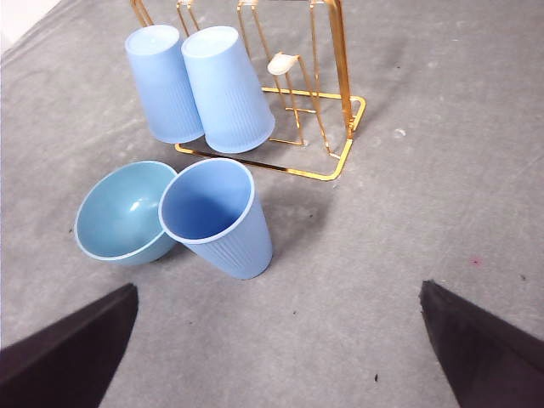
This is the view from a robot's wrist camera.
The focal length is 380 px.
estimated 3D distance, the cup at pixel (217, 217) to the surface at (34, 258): 10.1 inches
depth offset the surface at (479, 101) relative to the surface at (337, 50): 2.9 inches
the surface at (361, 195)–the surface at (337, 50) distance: 5.7 inches
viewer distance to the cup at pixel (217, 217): 14.6 inches
